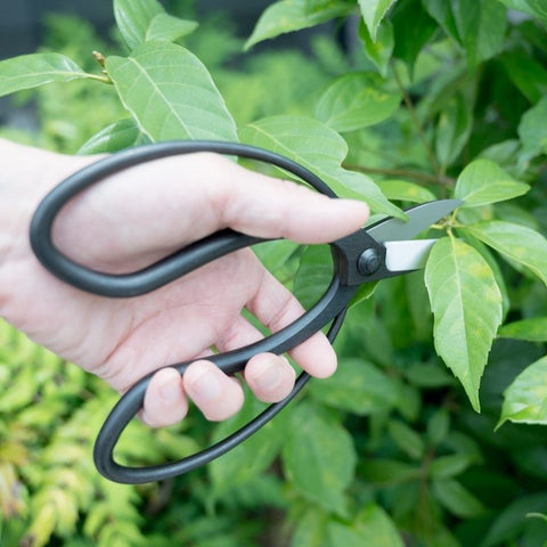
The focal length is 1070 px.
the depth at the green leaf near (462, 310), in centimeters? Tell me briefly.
The green leaf near (462, 310) sits 44.3 centimeters from the camera.
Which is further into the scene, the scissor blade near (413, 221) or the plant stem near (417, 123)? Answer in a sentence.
Comparing how far the scissor blade near (413, 221) and the plant stem near (417, 123) are from the camera, the farther is the plant stem.
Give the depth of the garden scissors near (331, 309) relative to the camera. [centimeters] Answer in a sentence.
From the lens, the garden scissors near (331, 309) is about 46.9 centimeters away.
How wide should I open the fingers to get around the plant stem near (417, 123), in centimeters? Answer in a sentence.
The physical width of the plant stem near (417, 123) comes out to 0.3 centimeters.
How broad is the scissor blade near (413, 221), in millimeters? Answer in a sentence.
From the image, the width of the scissor blade near (413, 221) is estimated at 12 millimeters.
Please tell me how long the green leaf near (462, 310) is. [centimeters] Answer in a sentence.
The length of the green leaf near (462, 310) is about 7.3 centimeters.
